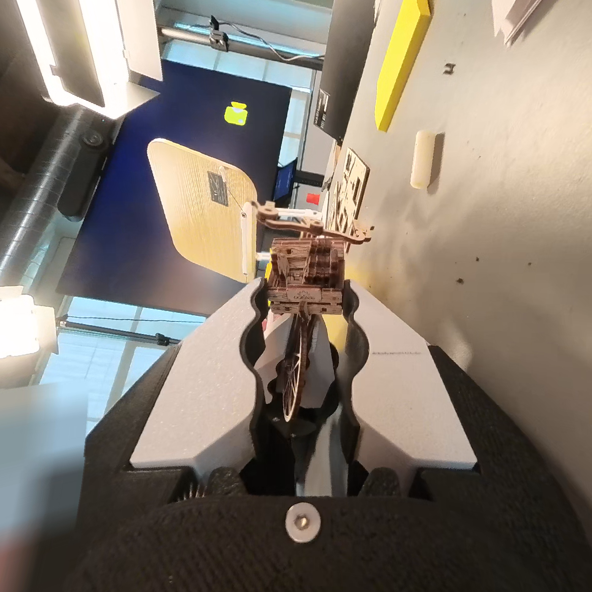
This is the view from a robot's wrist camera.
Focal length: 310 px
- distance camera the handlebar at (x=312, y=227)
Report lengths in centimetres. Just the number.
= 15.1
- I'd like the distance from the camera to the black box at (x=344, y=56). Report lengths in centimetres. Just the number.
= 54.8
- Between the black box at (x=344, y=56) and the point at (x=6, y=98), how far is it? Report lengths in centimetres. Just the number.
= 369.8
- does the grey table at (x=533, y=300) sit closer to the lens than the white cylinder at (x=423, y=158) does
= Yes.
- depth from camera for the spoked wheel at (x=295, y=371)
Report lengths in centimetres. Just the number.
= 16.8
